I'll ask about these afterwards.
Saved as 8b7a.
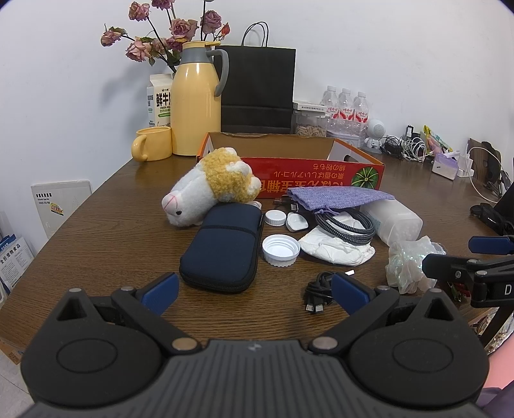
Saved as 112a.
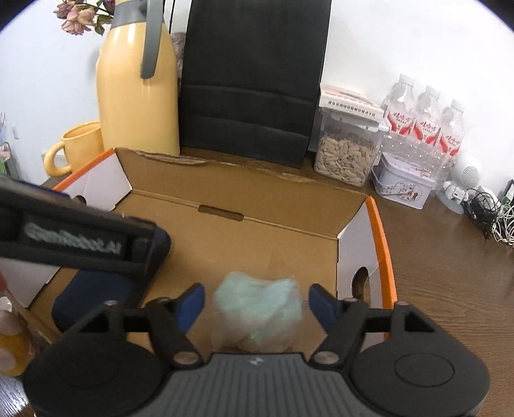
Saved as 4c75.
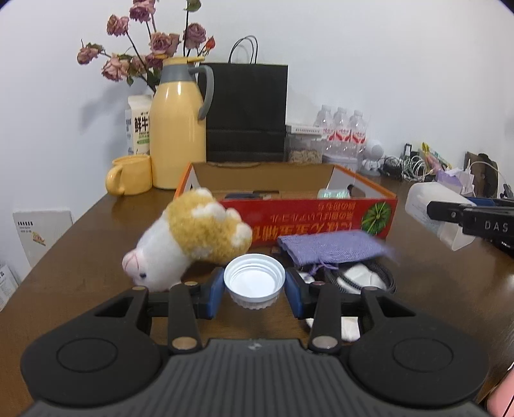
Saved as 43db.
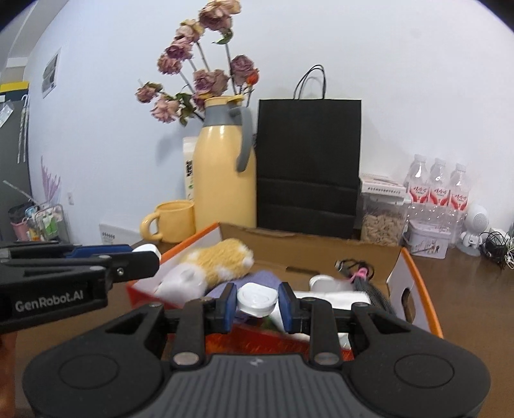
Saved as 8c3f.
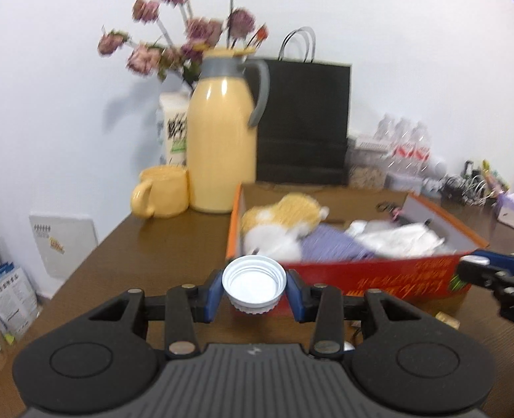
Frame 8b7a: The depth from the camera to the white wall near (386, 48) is 683mm.
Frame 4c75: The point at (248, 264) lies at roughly 155mm from the camera.
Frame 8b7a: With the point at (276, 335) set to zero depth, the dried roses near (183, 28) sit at 293mm.
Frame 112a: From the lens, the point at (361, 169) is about 368mm away.
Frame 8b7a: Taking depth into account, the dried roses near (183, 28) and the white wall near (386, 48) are 764mm apart.
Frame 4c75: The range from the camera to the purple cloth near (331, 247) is 254mm.
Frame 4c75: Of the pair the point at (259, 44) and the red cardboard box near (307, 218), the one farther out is the point at (259, 44).
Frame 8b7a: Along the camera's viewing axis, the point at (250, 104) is 690mm out.
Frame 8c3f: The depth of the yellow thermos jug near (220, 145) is 427mm.
